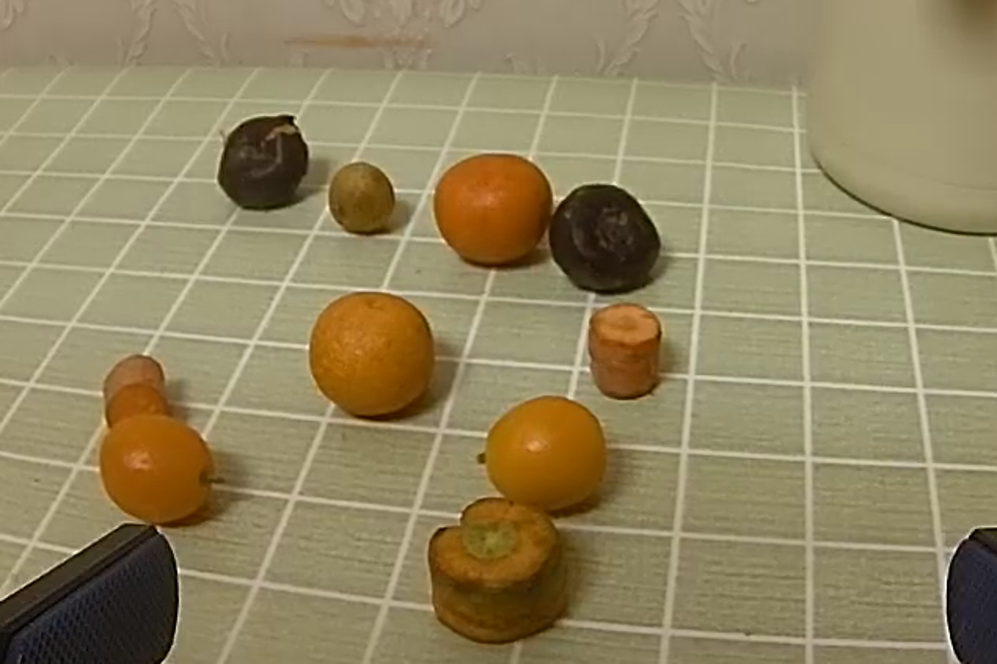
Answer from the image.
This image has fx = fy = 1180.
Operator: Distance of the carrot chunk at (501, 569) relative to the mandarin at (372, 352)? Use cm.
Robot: 9.1
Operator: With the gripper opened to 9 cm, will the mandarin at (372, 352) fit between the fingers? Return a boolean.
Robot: True
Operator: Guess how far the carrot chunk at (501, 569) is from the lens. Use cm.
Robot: 29.2
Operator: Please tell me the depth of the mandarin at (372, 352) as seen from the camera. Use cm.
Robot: 35.7
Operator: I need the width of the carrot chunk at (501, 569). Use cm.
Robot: 3.6
